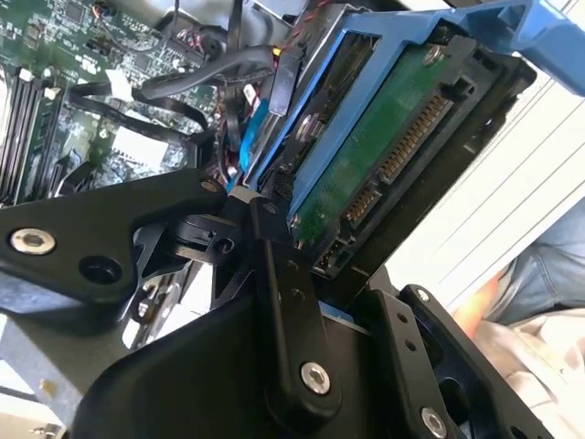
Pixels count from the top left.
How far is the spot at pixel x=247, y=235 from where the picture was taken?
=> Around 10.4 centimeters
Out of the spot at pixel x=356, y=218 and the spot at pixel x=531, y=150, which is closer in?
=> The spot at pixel x=356, y=218
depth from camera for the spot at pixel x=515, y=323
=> Around 67.5 centimeters
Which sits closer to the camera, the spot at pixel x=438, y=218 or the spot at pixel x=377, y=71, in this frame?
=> The spot at pixel x=377, y=71
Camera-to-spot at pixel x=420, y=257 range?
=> Around 44.6 centimeters
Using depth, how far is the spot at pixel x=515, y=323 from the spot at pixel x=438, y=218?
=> Around 41.2 centimeters
